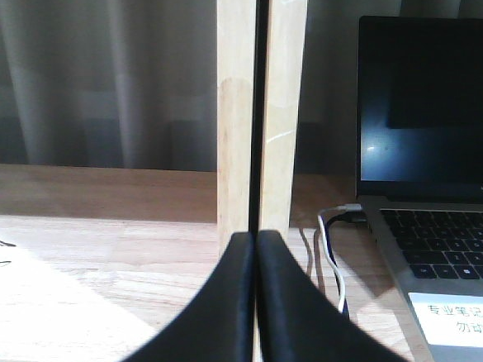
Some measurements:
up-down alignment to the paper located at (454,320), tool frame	0.156 m down.
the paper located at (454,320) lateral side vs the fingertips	Right.
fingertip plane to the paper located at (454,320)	0.138 m.
